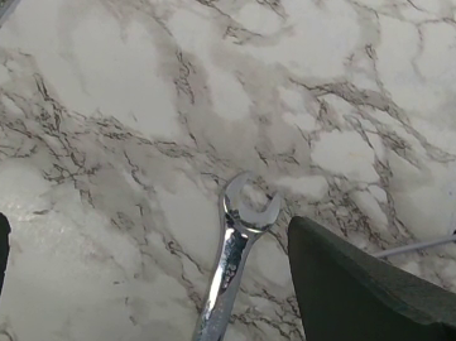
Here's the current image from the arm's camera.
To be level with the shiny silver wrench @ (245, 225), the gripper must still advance 10.9 cm.
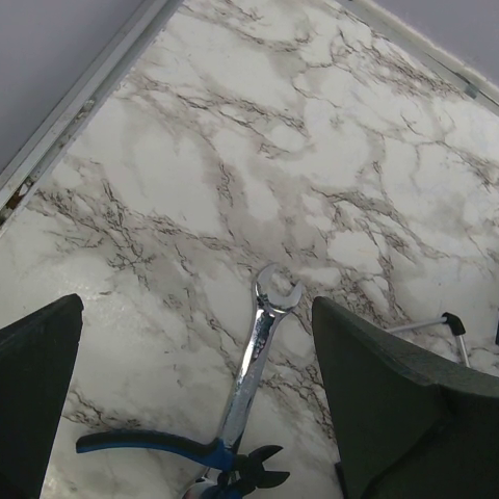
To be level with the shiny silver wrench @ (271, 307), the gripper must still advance 10.7 cm.
